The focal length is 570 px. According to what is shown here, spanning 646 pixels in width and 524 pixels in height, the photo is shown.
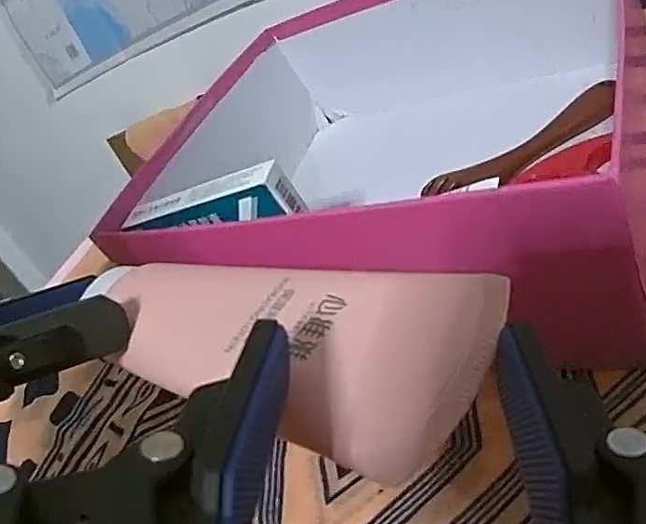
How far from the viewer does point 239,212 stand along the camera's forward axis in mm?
295

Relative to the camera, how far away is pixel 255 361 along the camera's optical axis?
0.105 meters

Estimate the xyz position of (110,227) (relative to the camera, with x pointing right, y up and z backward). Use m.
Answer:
(-0.131, 0.019, -0.334)

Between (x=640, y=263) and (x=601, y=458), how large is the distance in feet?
0.385

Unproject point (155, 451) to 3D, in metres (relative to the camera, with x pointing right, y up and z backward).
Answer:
(-0.026, -0.029, -0.081)

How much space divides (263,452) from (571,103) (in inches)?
11.96

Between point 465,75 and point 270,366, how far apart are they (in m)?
0.356

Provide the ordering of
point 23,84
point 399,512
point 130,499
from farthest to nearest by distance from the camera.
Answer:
point 23,84
point 399,512
point 130,499

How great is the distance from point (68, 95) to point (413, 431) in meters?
0.799

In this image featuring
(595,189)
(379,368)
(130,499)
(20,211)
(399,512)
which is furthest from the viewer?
(20,211)

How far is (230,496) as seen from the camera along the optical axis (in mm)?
76

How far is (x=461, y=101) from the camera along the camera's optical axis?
408 millimetres

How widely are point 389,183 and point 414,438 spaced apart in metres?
0.286

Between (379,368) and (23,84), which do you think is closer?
(379,368)

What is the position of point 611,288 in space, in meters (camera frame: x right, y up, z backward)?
(0.096, -0.011, -0.175)

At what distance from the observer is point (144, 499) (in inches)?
2.78

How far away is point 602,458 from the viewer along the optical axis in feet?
0.236

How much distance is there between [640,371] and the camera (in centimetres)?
20.4

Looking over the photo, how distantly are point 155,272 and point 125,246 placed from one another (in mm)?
121

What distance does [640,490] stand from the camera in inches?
2.53

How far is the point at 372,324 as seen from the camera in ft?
0.425

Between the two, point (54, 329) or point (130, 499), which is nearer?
point (130, 499)

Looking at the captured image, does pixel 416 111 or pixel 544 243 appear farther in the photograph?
pixel 416 111
